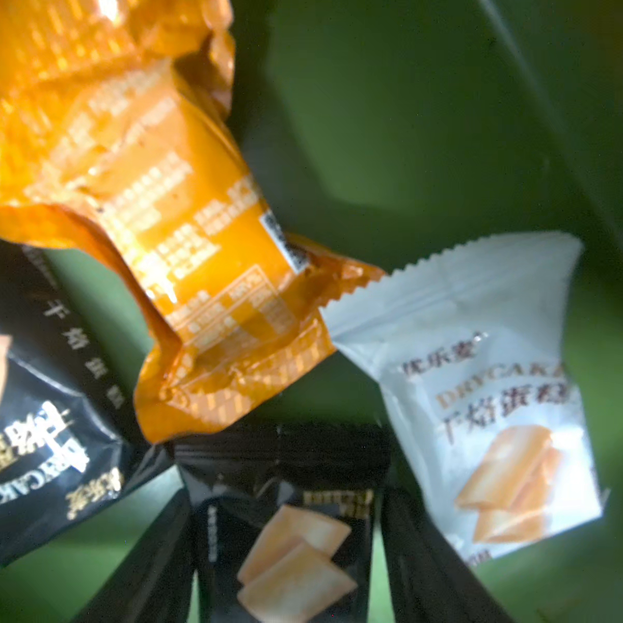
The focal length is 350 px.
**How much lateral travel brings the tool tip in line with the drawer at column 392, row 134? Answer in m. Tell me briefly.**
Just about 0.024 m right.

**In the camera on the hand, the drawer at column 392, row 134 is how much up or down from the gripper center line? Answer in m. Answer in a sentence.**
I'd say 0.085 m up.

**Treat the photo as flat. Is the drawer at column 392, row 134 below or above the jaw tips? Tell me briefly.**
In the photo, the drawer at column 392, row 134 is above the jaw tips.

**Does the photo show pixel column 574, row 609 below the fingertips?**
Yes.

